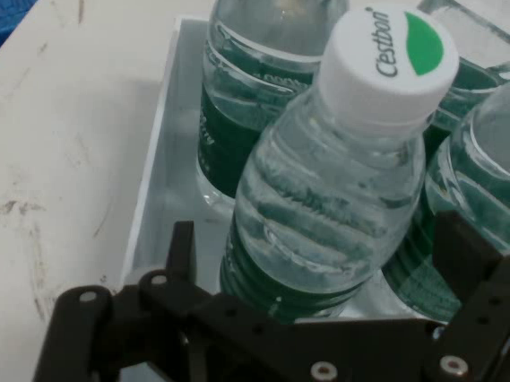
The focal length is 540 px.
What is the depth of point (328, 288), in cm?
18.6
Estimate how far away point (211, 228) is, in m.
0.309
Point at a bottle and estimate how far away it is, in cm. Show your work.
Pixel: (332, 184)
Edges: (266, 131), (417, 194)
Size in pixels = sqrt((417 - 266)^2 + (194 - 131)^2) = 164 px
Real size: about 4.9 cm
Distance from the camera = focal length * real size / size in pixels = 540 * 4.9 / 164 = 16.1 cm
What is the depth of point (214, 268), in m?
0.296
